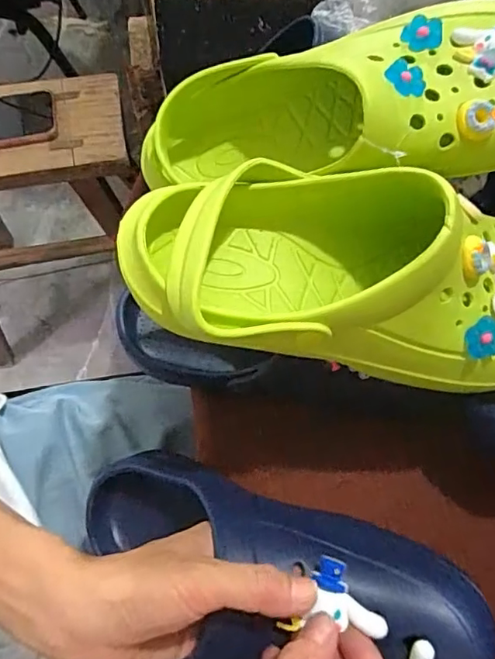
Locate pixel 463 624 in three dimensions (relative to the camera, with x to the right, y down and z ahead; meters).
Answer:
(0.111, 0.150, 0.280)

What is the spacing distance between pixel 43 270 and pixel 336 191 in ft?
2.851

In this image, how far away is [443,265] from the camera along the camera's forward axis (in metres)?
0.262

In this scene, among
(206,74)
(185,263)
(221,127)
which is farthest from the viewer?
(221,127)

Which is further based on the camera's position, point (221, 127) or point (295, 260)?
point (221, 127)

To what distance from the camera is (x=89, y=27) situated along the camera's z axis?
4.987ft

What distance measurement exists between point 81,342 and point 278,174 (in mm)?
944

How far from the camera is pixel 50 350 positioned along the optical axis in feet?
3.746

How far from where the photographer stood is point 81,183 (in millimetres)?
710

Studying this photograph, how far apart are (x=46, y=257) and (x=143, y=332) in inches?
27.31

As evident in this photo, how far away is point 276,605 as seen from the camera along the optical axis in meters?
0.260

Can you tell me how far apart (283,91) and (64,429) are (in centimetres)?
34.9

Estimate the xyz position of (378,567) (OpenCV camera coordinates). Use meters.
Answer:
(0.072, 0.128, 0.297)

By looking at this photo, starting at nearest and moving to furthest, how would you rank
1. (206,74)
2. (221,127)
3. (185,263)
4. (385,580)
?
(185,263) → (385,580) → (206,74) → (221,127)

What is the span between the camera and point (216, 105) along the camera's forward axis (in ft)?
1.183

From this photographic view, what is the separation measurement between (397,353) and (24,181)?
598 millimetres

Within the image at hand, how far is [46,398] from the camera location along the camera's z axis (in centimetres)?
54.1

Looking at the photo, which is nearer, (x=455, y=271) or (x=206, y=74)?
(x=455, y=271)

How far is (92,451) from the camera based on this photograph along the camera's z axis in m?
0.489

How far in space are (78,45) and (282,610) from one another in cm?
174.9

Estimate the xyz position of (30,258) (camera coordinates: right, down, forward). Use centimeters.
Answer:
(-41.5, -14.1, 101.7)

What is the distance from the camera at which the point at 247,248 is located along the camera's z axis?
31.7 cm
